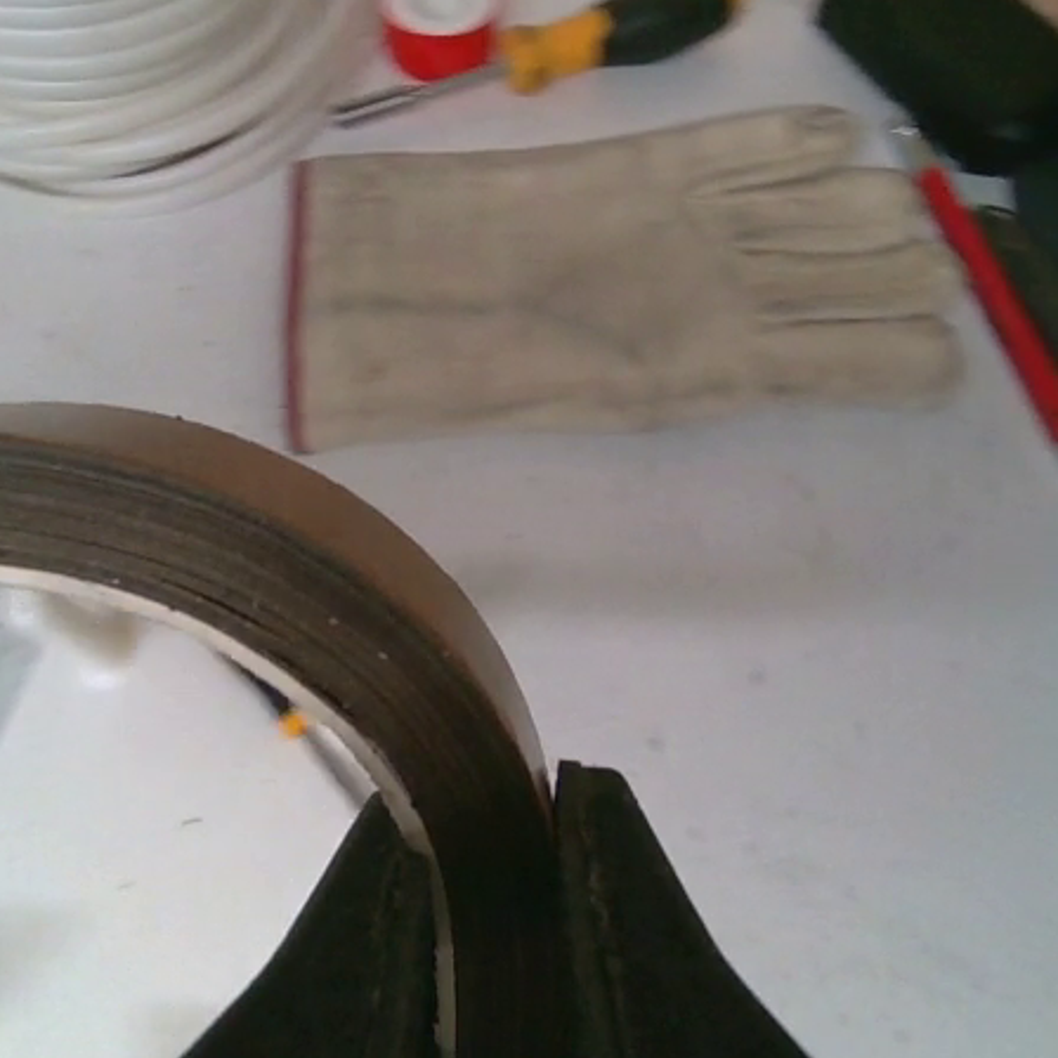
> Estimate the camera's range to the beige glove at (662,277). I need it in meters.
about 0.332 meters
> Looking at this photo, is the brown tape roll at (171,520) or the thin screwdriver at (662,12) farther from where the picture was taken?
the thin screwdriver
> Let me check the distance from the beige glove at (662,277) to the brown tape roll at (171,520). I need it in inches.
about 11.4 inches
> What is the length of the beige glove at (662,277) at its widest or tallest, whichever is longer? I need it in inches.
about 9.5 inches
